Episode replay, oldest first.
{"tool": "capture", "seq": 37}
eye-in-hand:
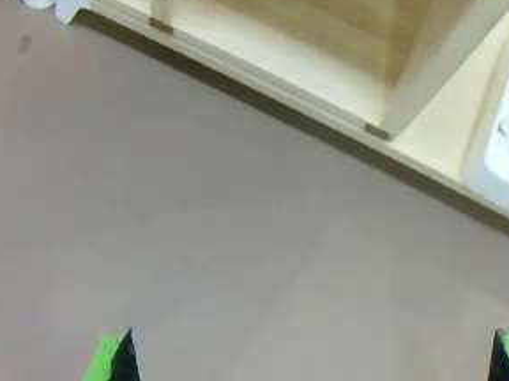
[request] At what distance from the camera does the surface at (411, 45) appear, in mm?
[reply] 509mm
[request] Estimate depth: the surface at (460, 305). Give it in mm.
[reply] 519mm
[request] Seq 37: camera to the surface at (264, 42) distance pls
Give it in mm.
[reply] 491mm
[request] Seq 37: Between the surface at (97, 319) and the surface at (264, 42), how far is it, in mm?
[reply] 249mm
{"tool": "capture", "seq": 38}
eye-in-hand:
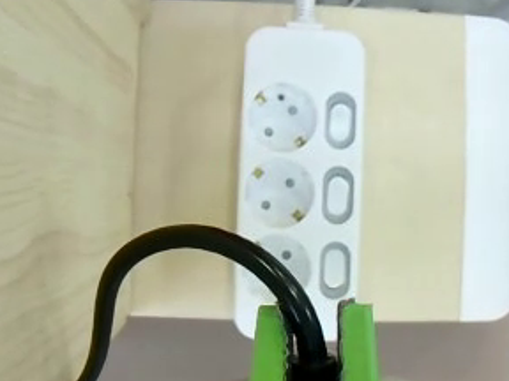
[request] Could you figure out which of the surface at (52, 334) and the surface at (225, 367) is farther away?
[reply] the surface at (225, 367)
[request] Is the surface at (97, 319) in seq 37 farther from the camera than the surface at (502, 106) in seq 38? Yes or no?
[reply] yes
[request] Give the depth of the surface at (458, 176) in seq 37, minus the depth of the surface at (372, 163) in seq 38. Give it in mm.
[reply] 106mm
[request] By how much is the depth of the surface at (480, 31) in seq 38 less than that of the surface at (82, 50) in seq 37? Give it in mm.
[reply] 153mm
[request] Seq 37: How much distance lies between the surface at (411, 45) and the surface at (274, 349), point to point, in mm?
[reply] 270mm
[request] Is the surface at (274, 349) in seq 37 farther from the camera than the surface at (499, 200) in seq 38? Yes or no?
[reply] yes
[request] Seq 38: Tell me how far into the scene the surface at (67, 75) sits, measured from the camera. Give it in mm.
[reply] 234mm
